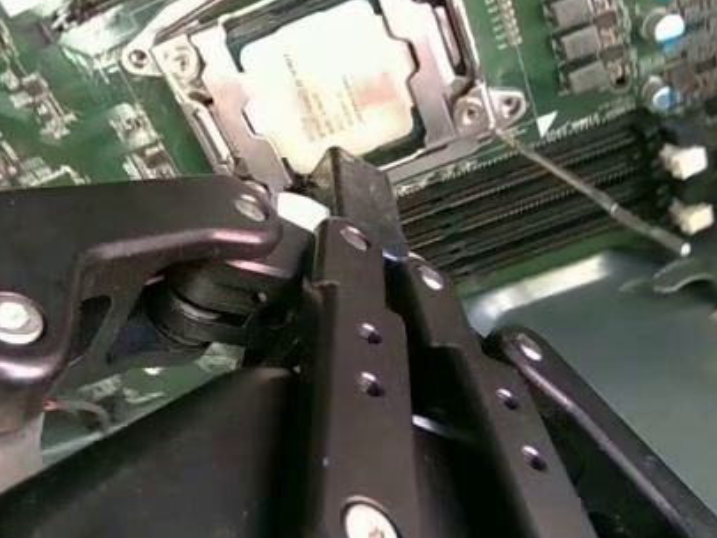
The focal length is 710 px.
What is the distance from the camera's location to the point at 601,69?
0.201 m

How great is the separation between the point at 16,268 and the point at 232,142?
0.438 ft

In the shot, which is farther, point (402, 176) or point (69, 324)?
point (402, 176)

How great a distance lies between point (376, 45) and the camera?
0.190 metres

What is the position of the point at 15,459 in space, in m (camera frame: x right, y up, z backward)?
(-0.035, -0.019, -0.069)

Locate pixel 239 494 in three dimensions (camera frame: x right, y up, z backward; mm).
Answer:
(-12, -22, -69)

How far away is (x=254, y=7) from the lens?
0.184 metres

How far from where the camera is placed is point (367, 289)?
0.104 metres

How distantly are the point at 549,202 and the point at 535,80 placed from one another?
0.135ft

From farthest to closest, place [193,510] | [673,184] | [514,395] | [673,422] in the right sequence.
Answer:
[673,184] → [673,422] → [514,395] → [193,510]

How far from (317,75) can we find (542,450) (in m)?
0.133

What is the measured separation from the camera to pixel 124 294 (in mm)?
94

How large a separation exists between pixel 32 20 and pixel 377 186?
112 mm

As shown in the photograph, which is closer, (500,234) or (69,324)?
(69,324)

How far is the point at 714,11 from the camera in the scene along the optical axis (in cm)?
20.1

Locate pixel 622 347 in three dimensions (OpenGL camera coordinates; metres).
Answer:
(0.077, -0.023, -0.215)

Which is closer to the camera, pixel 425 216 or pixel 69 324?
pixel 69 324

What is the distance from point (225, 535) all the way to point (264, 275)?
50mm

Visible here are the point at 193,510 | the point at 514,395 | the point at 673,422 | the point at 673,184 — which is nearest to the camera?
the point at 193,510

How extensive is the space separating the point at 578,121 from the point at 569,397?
0.419 ft

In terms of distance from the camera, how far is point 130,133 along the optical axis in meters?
0.205

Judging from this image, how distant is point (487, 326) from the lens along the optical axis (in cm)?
24.1

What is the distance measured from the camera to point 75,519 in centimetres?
5.8
